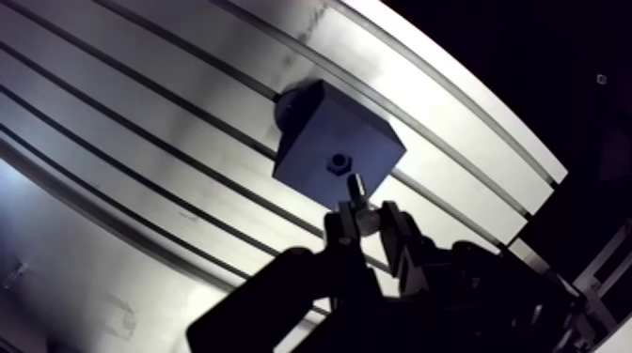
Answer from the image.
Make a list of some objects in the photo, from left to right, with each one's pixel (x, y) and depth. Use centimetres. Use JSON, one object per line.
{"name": "blue block", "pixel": [328, 136], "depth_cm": 26.1}
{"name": "black hex nut", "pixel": [338, 164], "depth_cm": 27.8}

